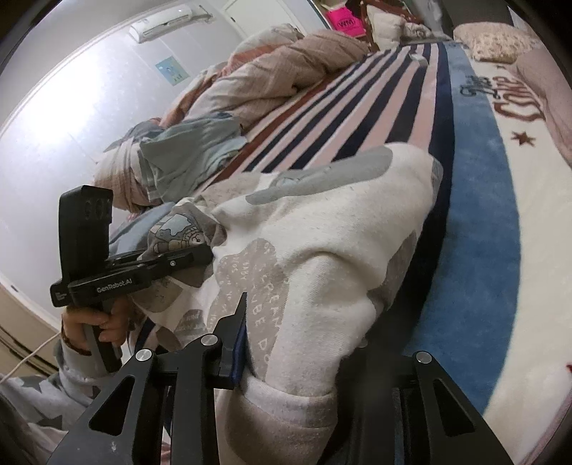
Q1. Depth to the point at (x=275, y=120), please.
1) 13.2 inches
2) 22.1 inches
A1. 2

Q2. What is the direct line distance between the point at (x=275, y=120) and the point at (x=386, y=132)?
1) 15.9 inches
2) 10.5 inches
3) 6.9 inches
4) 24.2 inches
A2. 1

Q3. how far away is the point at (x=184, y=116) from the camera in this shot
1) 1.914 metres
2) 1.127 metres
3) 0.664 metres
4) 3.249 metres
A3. 3

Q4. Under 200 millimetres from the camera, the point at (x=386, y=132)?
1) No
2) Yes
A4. 1

